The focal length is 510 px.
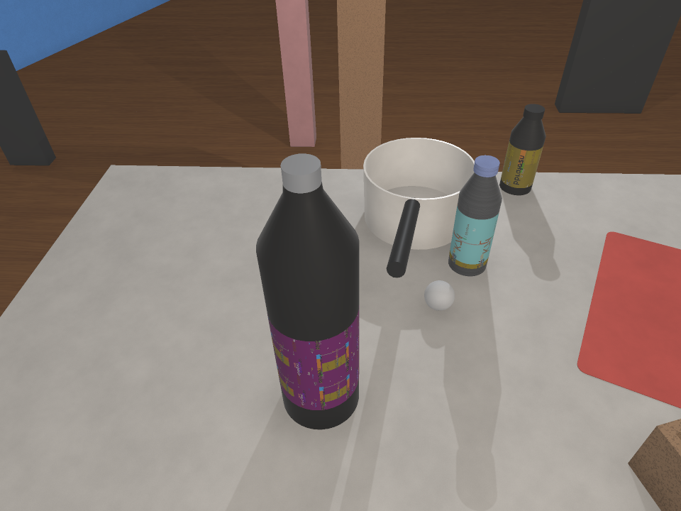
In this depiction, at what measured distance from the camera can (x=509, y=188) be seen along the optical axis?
2.837 feet

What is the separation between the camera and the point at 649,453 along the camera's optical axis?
0.49 m

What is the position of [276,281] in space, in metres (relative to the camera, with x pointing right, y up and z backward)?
(-0.052, -0.021, -0.413)

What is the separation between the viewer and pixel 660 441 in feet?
1.54

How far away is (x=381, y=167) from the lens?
840mm

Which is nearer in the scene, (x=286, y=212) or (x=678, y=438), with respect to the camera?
(x=286, y=212)

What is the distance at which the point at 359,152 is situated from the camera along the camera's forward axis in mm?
1851

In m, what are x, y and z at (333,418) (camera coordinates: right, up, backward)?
(-0.007, -0.175, -0.548)

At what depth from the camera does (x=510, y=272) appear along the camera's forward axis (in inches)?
28.80

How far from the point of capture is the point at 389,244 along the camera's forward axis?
30.79 inches

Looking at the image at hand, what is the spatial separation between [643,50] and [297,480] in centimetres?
270.5

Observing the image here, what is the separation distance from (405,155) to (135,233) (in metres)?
0.46

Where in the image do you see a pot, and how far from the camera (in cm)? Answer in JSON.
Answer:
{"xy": [416, 179], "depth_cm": 87.8}

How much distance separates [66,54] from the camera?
344.1 centimetres

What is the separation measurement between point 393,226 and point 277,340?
332 mm

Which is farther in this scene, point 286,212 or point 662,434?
point 662,434

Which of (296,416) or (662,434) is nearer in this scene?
(662,434)

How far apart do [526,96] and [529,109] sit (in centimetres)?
225.5
